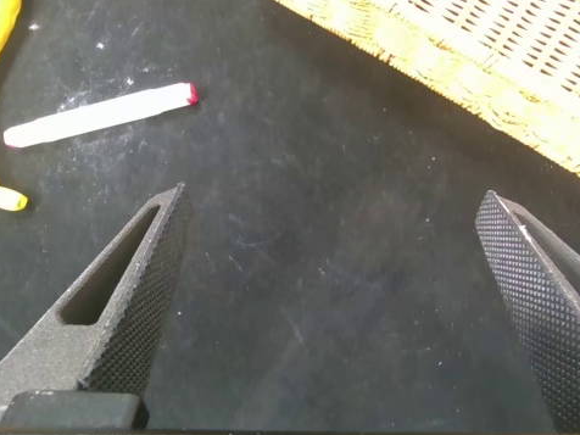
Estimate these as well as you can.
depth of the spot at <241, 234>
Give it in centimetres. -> 27.7cm
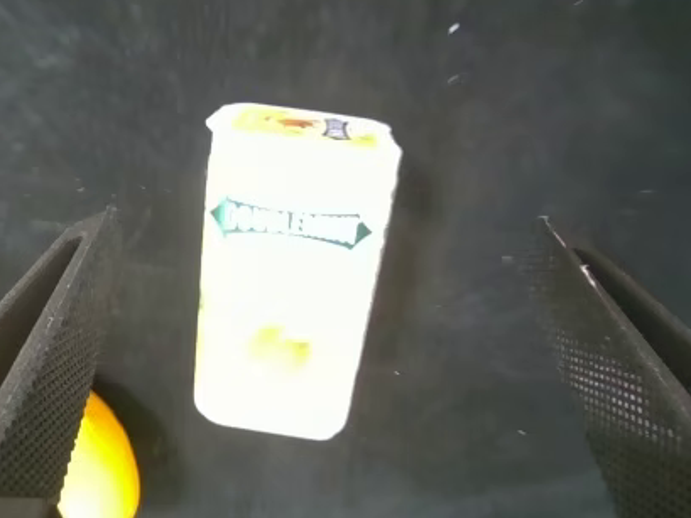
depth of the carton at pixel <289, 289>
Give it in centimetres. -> 12.6cm
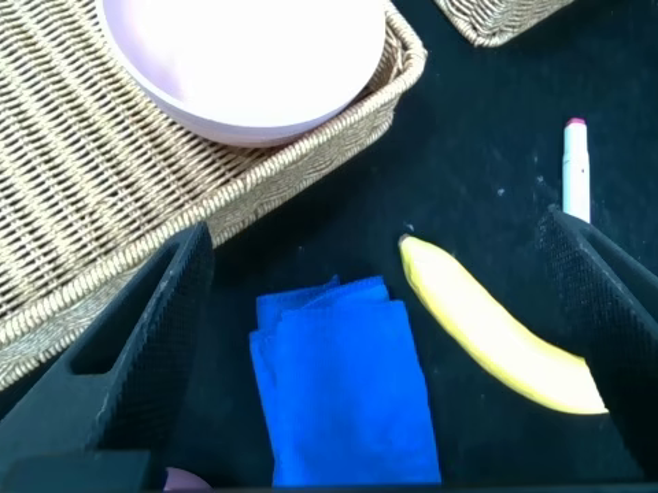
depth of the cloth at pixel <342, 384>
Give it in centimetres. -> 23.3cm
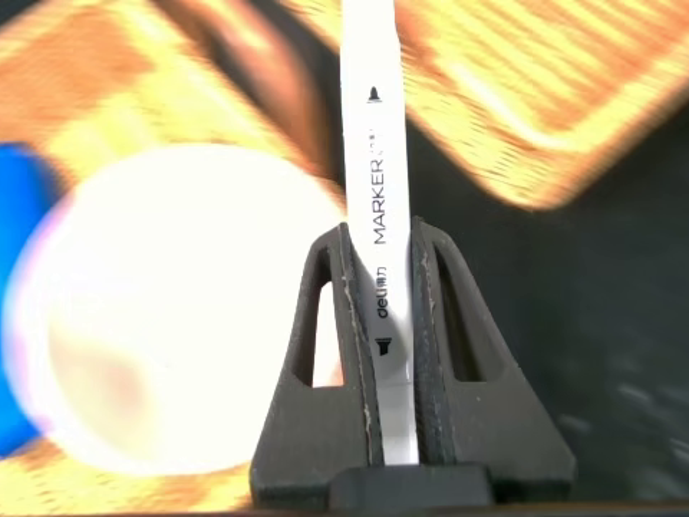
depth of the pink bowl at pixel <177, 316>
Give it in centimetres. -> 26.3cm
